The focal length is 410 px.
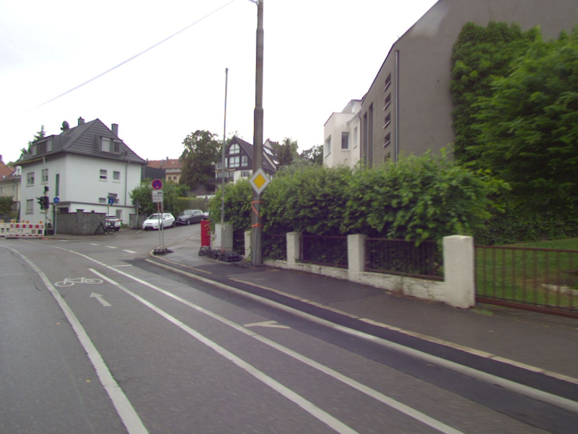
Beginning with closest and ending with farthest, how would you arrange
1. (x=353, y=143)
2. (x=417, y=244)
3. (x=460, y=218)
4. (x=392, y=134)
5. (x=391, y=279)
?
(x=460, y=218) → (x=391, y=279) → (x=417, y=244) → (x=392, y=134) → (x=353, y=143)

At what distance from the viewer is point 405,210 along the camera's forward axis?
786cm

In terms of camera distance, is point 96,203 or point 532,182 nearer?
point 532,182

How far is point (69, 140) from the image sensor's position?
4199 centimetres

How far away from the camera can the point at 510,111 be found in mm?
9915

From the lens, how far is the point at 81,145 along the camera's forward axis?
40149mm

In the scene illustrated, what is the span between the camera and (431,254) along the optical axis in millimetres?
8147

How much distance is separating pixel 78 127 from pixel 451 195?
47421mm

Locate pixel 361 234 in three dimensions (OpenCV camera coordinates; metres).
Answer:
(1.72, 0.40, 9.71)

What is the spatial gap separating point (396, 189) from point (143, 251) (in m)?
13.8

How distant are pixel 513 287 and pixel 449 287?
3001 mm

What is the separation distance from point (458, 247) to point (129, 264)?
10.4m

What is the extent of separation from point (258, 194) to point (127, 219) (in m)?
31.8

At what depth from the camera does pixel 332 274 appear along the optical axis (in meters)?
9.63

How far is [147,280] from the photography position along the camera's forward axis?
9934 millimetres

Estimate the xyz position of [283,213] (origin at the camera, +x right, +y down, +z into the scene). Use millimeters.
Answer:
(-170, -88, 11553)

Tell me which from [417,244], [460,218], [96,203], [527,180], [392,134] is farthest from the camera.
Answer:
[96,203]

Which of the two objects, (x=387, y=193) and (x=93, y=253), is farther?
(x=93, y=253)

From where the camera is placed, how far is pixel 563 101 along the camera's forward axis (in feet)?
27.2

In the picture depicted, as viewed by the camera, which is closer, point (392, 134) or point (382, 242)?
point (382, 242)

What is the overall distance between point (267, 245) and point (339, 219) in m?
3.19

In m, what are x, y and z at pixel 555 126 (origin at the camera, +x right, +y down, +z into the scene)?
(5.52, -1.82, 8.63)

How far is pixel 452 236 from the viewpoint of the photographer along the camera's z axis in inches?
279
